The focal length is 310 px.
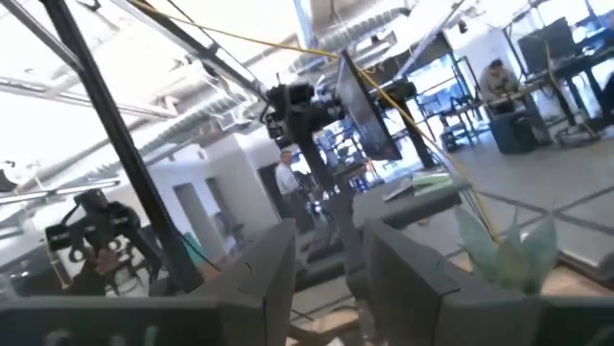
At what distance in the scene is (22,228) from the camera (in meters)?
3.72

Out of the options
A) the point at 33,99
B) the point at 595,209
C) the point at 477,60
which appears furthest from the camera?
the point at 477,60

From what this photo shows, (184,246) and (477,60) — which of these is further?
(477,60)

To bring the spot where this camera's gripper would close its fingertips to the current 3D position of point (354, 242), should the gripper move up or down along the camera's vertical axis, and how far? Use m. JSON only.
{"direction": "down", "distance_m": 0.145}

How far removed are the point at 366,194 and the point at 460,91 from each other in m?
4.39

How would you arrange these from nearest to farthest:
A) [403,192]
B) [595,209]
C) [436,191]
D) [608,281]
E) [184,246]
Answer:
[608,281] → [184,246] → [436,191] → [403,192] → [595,209]

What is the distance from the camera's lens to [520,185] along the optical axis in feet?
12.04

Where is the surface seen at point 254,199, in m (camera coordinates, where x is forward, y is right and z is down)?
(5.137, -0.812, 0.416)

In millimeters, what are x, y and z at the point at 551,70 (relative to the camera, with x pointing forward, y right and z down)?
(4129, 3335, -1394)

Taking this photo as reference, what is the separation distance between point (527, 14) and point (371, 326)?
17.042 feet

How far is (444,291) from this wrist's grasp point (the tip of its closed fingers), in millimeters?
53

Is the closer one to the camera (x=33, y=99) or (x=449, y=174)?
(x=449, y=174)

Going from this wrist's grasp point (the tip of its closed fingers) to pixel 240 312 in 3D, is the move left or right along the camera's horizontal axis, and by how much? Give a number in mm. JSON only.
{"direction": "left", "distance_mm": 20}

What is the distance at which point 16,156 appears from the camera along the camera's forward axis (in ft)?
11.59

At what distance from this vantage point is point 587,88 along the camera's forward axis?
400.8 centimetres

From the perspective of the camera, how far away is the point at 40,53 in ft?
8.89

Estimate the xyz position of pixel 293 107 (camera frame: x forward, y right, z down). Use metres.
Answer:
(0.656, -0.023, -0.141)

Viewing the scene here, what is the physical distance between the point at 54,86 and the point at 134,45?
0.87 meters

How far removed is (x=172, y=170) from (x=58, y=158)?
1.45 metres

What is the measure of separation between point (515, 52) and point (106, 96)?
5.30 metres

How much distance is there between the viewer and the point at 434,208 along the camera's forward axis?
95.6 centimetres

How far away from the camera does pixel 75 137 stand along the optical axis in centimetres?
381.1

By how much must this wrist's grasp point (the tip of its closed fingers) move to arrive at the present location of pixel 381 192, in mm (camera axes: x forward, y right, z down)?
(1224, 323, 61)

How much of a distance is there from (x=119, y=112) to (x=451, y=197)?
926 millimetres

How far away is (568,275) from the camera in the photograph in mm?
585

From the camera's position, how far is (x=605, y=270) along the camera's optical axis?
51.9cm

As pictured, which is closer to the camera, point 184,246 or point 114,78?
point 184,246
